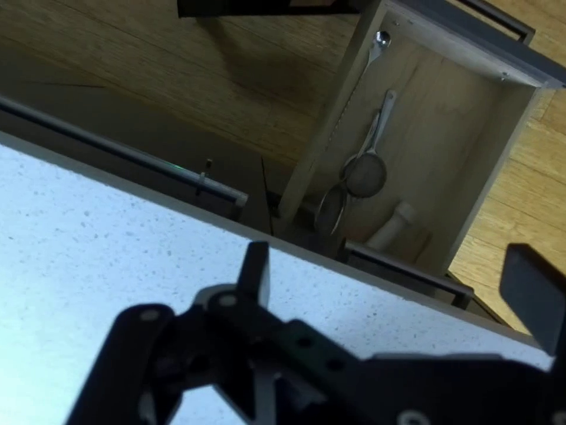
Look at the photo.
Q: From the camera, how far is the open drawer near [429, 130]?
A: 0.684 m.
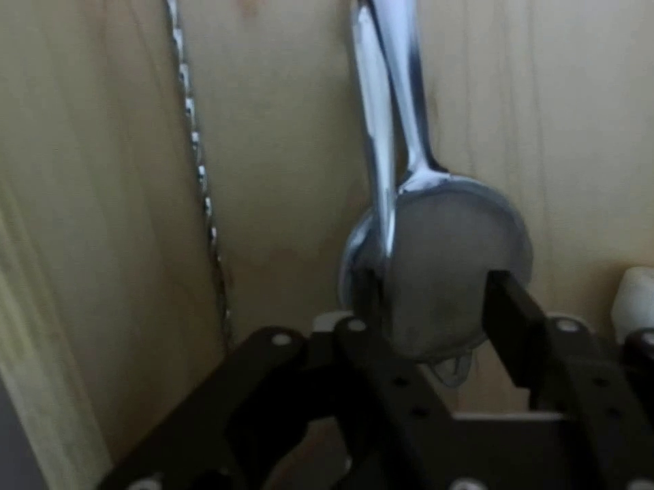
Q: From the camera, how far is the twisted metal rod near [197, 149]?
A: 0.161 m.
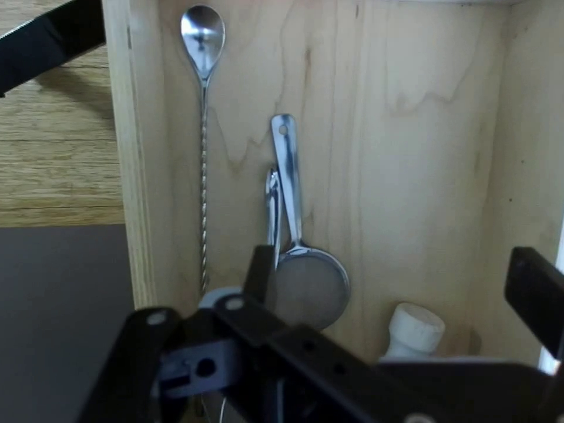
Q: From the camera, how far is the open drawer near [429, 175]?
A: 0.327 m.
